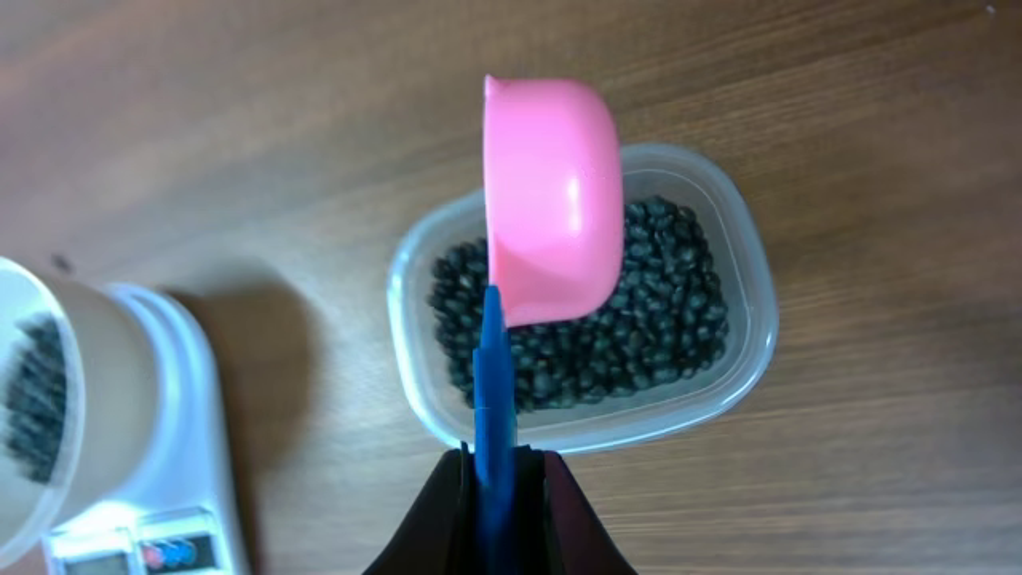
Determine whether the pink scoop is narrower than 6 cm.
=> Yes
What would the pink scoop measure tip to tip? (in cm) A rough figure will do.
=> 6 cm
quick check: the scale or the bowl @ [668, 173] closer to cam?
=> The bowl
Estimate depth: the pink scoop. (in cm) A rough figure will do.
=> 13 cm
